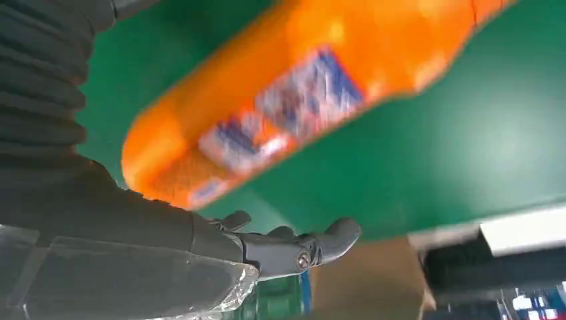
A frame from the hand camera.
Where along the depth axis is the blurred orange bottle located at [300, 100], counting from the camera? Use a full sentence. In this image, the depth of the blurred orange bottle located at [300, 100] is roughly 0.175 m.
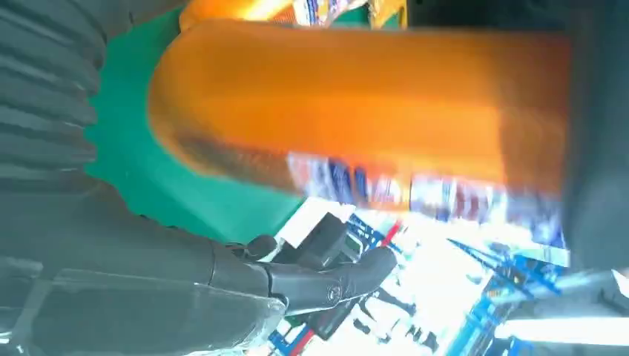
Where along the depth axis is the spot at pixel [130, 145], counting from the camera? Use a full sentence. In this image, the depth of the spot at pixel [130, 145] is roughly 0.321 m.
